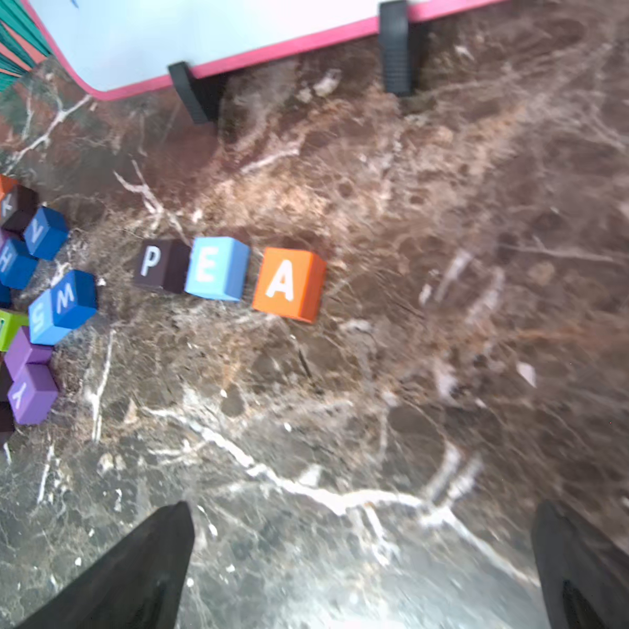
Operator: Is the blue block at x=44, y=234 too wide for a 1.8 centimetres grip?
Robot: Yes.
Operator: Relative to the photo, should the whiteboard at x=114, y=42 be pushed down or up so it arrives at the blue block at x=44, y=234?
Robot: down
